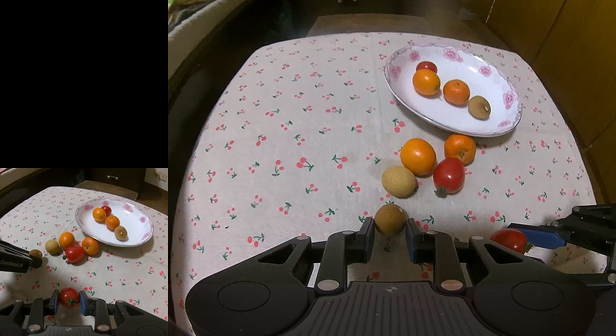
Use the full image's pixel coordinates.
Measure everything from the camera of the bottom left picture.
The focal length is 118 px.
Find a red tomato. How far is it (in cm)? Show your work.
Position in the image: (69, 297)
Endpoints: (69, 287), (69, 307)
Apparent size = 307 - 287 = 20 px
Actual size ≈ 2.3 cm
Distance from the camera = focal length × actual size / apparent size = 118 × 2.3 / 20 = 13.6 cm
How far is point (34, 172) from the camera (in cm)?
43.0
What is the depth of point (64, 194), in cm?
38.5
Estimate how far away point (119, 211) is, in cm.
27.8
